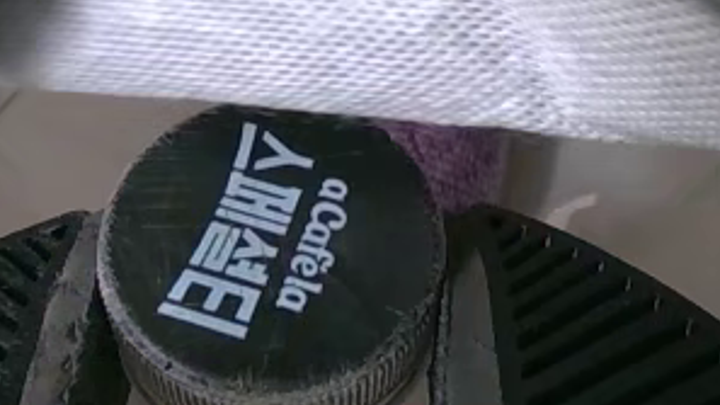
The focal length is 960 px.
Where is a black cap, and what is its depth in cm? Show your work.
Location: (275, 241)
Edges: (100, 264), (436, 294)
Size in the image = sqrt((436 - 100)^2 + (294 - 264)^2) = 337 px
Actual size: about 3.5 cm
Depth = focal length * actual size / size in the image = 960 * 3.5 / 337 = 10.0 cm
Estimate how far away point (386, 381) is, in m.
0.10
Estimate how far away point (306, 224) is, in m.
0.10
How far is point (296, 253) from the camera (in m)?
0.10
